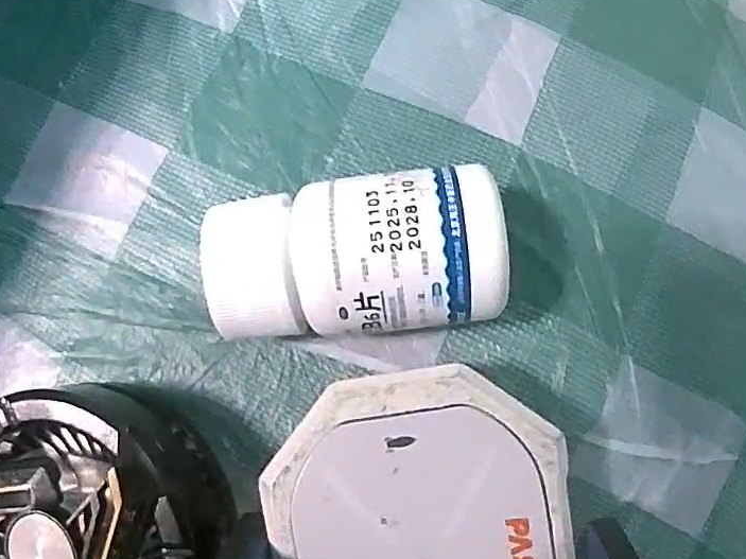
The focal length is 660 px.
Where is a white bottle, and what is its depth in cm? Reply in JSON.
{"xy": [375, 252], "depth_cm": 10.1}
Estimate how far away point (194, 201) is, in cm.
12.5
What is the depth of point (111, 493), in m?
0.099
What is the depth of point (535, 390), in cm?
12.6
